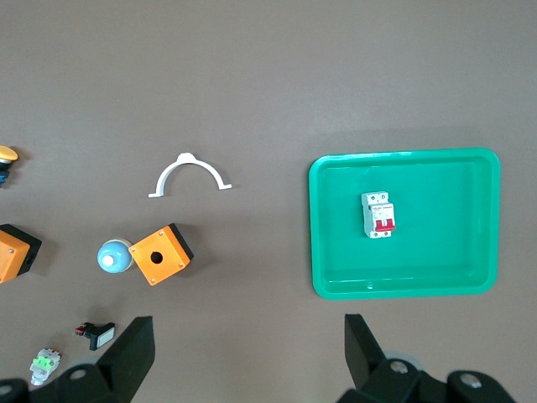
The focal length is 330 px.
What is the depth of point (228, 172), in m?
0.597
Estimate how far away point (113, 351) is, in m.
0.118
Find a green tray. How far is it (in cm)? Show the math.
Pixel: (336, 252)
Opposite edges: (309, 228), (498, 220)
Size in the image = √((498 − 309)² + (228 − 220)²) = 189 px
Real size ≈ 33.4 cm
Depth = focal length × real size / size in the image = 330 × 33.4 / 189 = 58.3 cm
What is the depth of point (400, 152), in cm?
56.0
